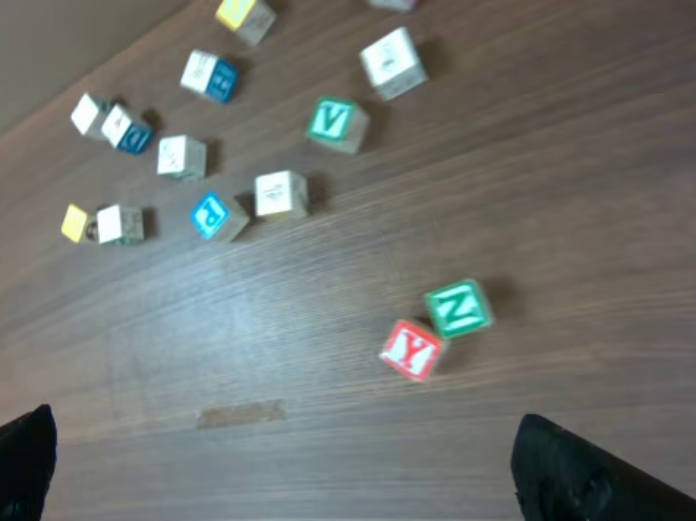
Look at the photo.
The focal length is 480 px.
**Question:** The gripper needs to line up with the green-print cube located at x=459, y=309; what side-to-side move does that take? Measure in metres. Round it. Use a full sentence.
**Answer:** The sideways correction needed to align the end effector with the green-print cube located at x=459, y=309 is 0.11 m right.

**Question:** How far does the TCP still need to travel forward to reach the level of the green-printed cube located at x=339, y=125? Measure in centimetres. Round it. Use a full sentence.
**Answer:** Along the tool axis, the green-printed cube located at x=339, y=125 sits beyond the tool tip by 27 cm.

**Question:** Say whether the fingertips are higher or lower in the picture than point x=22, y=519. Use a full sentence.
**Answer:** In the picture, the fingertips appear higher than point x=22, y=519.

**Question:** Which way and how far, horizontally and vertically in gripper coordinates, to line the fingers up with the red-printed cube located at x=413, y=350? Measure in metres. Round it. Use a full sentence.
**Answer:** The alignment correction needed for the red-printed cube located at x=413, y=350 in the end effector's frame is 0.08 m right and 0.10 m down.

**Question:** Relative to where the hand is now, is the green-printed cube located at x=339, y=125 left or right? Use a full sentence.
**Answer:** The lateral correction needed for the green-printed cube located at x=339, y=125 is to the right.

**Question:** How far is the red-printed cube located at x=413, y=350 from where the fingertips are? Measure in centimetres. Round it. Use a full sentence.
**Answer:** The red-printed cube located at x=413, y=350 is located 22 cm from the end effector's fingertips.

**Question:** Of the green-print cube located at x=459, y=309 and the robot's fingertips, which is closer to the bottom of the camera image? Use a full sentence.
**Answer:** The robot's fingertips are closer to the bottom edge than the green-print cube located at x=459, y=309.

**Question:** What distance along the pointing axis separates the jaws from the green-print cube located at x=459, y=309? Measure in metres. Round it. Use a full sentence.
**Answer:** Counting only the direction the gripper points, the green-print cube located at x=459, y=309 is ahead of the jaw tips by 0.18 m.

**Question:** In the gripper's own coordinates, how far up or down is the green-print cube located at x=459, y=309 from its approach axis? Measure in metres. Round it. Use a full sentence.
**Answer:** In gripper coordinates, the vertical correction needed to align with the green-print cube located at x=459, y=309 is 0.07 m down.

